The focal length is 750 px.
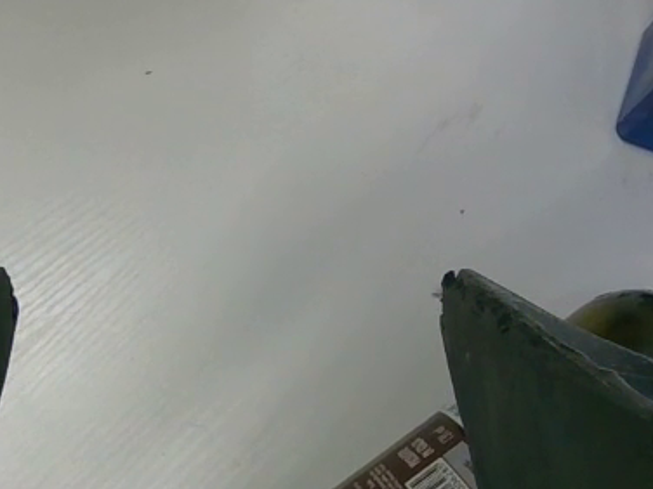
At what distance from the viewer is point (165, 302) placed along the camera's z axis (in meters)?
0.309

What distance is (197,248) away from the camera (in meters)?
0.316

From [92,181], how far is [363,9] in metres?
0.149

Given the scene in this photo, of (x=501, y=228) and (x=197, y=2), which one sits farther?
(x=197, y=2)

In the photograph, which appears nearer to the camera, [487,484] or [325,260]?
[487,484]

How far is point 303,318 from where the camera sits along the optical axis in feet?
1.019

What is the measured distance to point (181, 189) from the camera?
32.2 centimetres

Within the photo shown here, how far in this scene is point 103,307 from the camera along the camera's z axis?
0.307 meters

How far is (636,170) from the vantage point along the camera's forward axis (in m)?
0.335

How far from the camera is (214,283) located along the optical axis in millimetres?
312

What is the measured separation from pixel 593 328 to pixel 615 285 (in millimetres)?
63

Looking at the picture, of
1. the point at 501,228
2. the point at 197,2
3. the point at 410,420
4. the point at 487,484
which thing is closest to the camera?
the point at 487,484

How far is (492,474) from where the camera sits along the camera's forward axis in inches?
4.98

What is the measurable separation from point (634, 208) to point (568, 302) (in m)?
0.051

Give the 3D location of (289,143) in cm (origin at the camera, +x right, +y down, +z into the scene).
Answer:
(-1.7, -4.5, 33.1)

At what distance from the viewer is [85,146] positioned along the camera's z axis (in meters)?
0.326

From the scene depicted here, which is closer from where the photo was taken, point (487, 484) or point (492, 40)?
point (487, 484)

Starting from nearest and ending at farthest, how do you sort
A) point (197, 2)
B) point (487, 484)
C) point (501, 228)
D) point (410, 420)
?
1. point (487, 484)
2. point (410, 420)
3. point (501, 228)
4. point (197, 2)

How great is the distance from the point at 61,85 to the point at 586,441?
0.984 ft

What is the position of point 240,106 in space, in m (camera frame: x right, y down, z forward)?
(-0.040, -0.063, 0.335)

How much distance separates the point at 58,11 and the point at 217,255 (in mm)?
146

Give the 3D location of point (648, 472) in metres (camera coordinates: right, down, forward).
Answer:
(0.032, 0.023, 0.082)

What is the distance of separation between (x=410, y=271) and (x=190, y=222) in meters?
0.095
